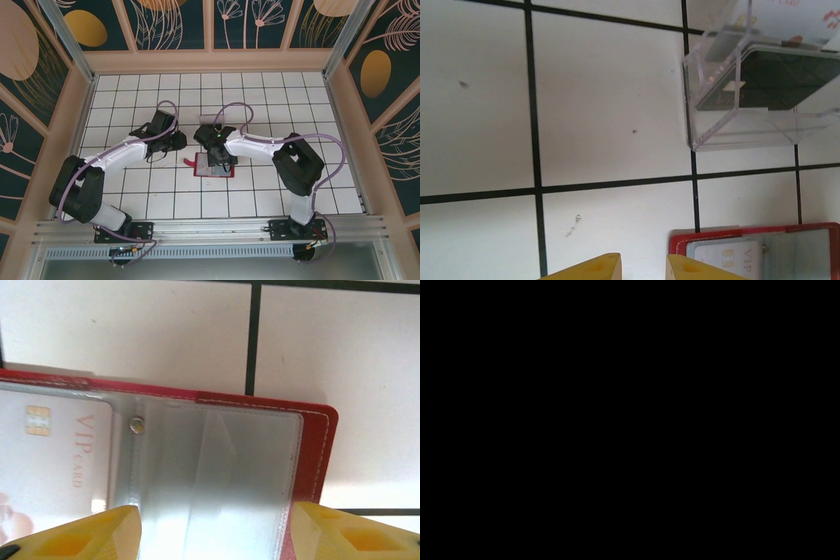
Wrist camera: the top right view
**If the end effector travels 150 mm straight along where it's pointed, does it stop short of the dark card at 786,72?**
Nope

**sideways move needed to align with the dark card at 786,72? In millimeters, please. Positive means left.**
-85

